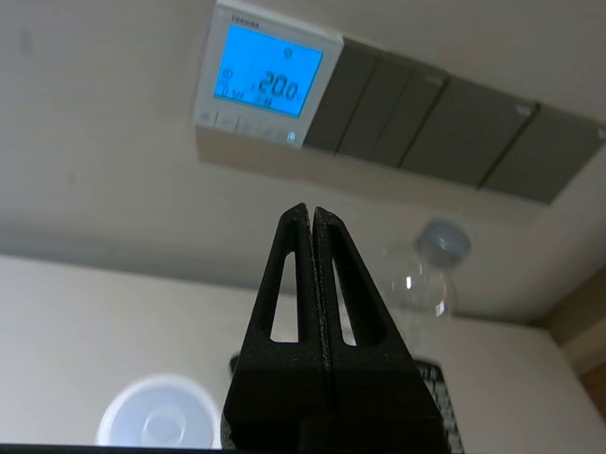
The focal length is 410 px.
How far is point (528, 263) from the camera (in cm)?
47.2
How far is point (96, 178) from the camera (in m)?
0.35
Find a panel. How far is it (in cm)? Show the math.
Location: (266, 76)
Edges: (203, 59), (325, 90)
Apparent size = √((325 - 203)² + (90 - 59)²) = 126 px
Real size ≈ 8.7 cm
Distance = focal length · real size / apparent size = 410 · 8.7 / 126 = 28.3 cm
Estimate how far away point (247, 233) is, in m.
0.41
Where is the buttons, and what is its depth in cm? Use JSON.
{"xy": [252, 127], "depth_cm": 31.0}
